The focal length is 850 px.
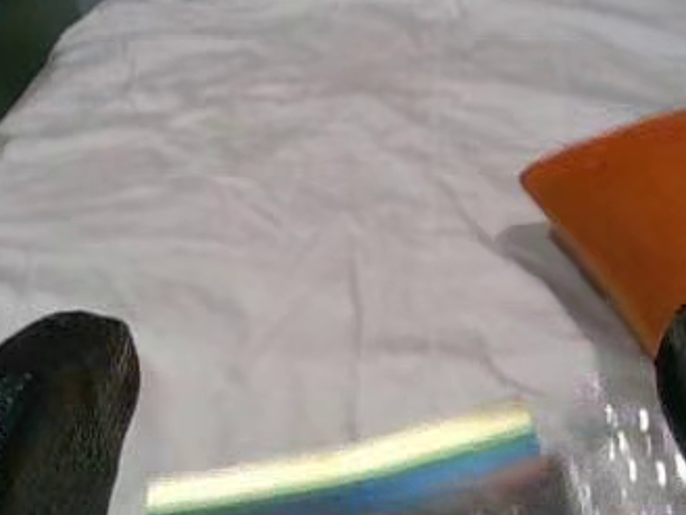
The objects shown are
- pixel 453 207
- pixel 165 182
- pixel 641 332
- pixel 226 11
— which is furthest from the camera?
pixel 226 11

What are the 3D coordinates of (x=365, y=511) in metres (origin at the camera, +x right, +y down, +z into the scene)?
(0.011, 0.119, 0.397)

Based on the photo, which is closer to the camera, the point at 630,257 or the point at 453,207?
the point at 630,257

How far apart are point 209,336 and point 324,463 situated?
0.446 feet

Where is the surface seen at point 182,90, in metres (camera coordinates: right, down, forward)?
(-0.152, -0.157, 0.807)

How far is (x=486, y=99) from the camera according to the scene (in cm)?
71.4

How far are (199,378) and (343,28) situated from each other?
0.477 meters

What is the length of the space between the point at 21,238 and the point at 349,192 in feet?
0.844

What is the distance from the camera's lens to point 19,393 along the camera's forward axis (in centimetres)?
7.4

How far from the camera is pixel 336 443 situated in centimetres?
44.0

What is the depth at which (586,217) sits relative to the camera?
0.468 m

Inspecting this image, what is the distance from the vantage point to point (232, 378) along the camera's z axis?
1.620 feet

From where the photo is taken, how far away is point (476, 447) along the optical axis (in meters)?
0.409

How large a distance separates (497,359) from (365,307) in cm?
9.4

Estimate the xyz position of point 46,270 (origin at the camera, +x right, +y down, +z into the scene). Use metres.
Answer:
(-0.215, 0.009, 0.618)

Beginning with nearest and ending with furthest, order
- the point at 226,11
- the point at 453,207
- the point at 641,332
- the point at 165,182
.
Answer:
the point at 641,332, the point at 453,207, the point at 165,182, the point at 226,11

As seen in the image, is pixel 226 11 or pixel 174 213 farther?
pixel 226 11

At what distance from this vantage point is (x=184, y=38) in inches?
35.19

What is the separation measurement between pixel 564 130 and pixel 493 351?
252 millimetres

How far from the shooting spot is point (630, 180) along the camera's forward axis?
462mm

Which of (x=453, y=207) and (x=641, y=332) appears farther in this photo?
(x=453, y=207)

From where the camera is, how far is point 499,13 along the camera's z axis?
2.750 ft

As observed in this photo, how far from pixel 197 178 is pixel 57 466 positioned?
0.619 metres
